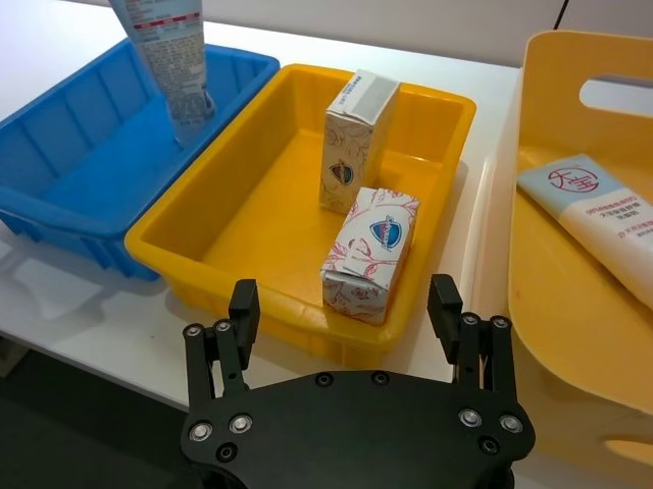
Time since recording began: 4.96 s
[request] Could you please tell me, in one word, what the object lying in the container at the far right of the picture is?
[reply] Tube
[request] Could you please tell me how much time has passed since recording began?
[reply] 4.96 seconds
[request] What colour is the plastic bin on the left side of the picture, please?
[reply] It is blue.
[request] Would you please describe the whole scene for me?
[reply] A black two-fingered gripper is held over a white table with several plastic containers on it. The middle container holds two small patterned boxes, while the containers on either side each hold a tube. A pale wall can be seen behind the table.
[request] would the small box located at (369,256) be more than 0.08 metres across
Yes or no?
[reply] no
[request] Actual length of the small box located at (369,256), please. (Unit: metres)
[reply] approx. 0.069 metres
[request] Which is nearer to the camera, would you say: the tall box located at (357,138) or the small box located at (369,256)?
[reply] the small box
